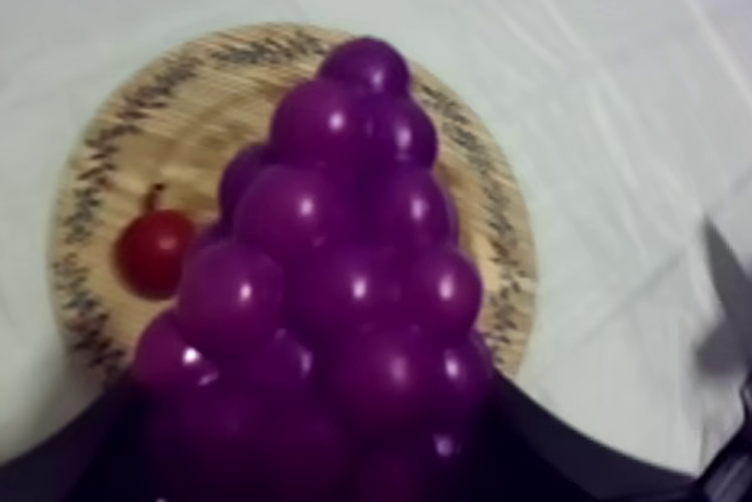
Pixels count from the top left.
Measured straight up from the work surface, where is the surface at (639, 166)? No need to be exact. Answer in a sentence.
Its height is 0 millimetres.
